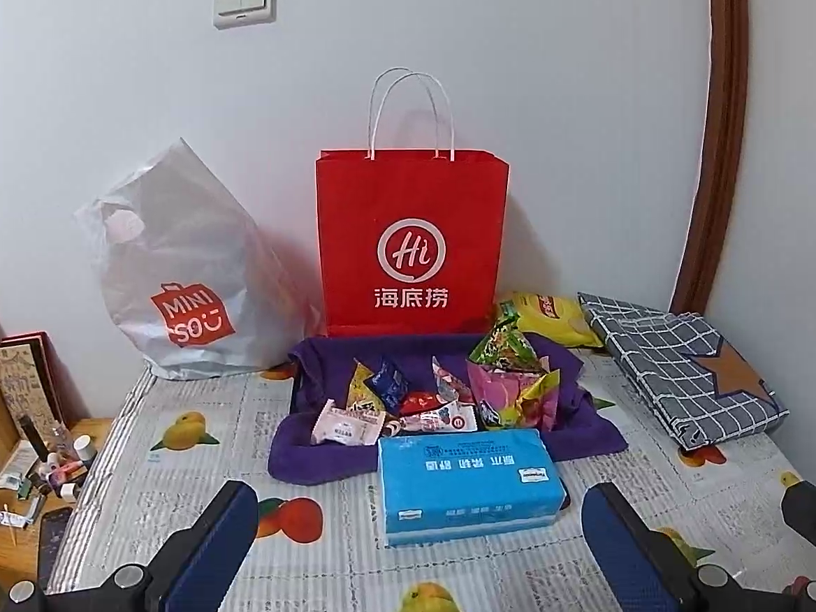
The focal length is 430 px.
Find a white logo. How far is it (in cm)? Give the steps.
Position in the image: (406, 246)
Endpoints: (377, 250), (445, 250)
Apparent size = 445 - 377 = 68 px
Physical size ≈ 8.4 cm
Distance = focal length × physical size / apparent size = 430 × 8.4 / 68 = 53.1 cm
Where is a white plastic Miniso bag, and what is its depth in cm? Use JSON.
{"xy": [192, 281], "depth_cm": 43.7}
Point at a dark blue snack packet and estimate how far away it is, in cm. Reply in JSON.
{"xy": [390, 385], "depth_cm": 45.2}
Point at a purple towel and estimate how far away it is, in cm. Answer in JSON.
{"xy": [580, 432], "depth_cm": 43.5}
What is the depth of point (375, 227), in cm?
49.6
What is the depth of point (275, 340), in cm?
53.7
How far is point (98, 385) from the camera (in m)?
0.675
